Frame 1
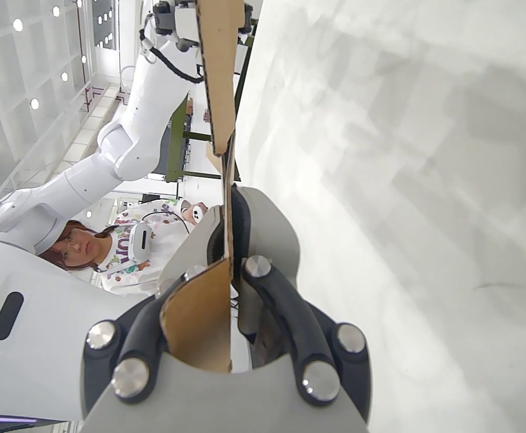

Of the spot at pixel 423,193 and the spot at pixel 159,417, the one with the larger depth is the spot at pixel 423,193.
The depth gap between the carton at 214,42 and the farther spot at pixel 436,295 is 10.9 centimeters.
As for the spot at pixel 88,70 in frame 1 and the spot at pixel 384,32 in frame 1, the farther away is the spot at pixel 88,70 in frame 1.
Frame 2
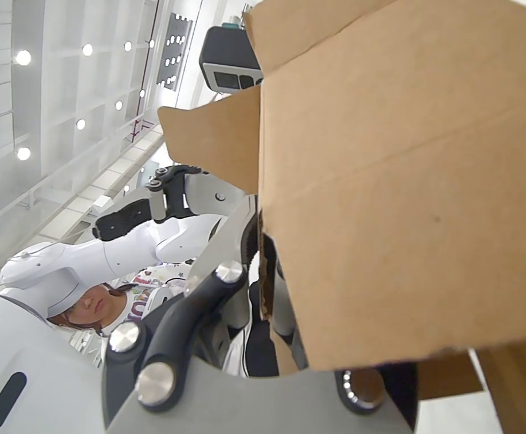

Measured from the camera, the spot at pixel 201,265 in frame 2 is 9.4 centimeters away.
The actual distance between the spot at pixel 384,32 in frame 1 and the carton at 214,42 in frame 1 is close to 22.4 centimeters.
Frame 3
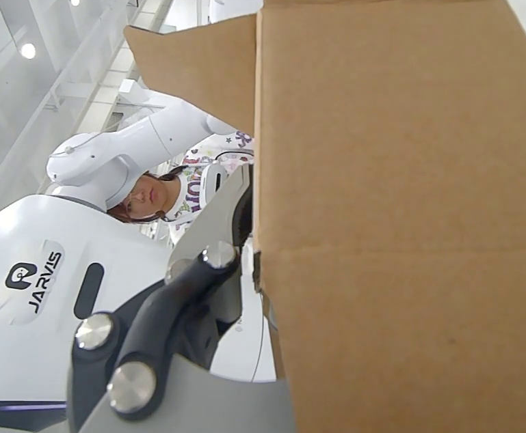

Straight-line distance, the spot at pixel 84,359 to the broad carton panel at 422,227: 7.5 centimeters.
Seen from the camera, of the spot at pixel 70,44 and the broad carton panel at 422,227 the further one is the spot at pixel 70,44.
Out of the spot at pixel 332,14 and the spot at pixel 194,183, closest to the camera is the spot at pixel 332,14.
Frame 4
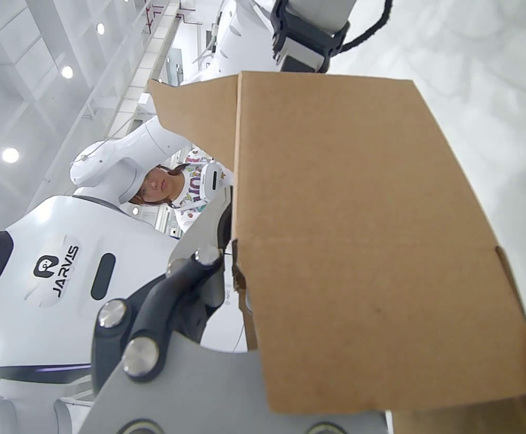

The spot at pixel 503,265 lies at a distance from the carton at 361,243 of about 4.1 centimeters.
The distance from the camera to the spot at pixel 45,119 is 375.6 centimeters.
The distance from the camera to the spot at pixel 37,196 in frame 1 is 45.7 centimeters.
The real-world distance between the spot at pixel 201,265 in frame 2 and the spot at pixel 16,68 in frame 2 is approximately 554.4 centimeters.
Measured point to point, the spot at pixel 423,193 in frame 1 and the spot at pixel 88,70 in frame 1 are 753.0 centimeters apart.
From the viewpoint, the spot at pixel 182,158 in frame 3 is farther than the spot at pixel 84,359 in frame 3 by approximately 105.4 centimeters.
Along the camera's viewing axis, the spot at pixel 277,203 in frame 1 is 44.3 centimeters out.
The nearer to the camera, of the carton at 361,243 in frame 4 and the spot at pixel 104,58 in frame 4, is the carton at 361,243 in frame 4.
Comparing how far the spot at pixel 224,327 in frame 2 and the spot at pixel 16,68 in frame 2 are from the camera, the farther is the spot at pixel 16,68 in frame 2.
